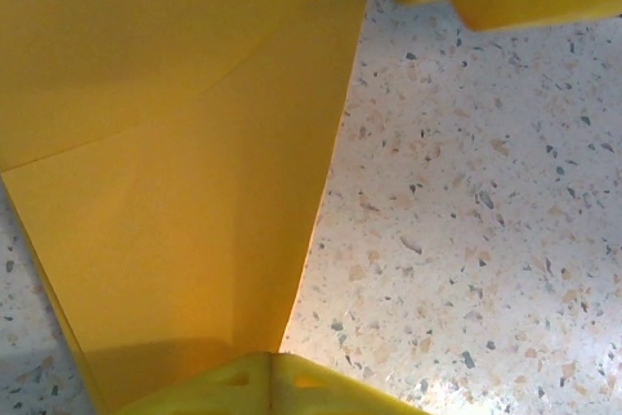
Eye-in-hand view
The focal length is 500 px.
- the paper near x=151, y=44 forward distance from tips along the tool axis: 5.3 centimetres.
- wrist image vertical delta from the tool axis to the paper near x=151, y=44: Up: 5.2 centimetres.
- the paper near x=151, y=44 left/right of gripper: Left.
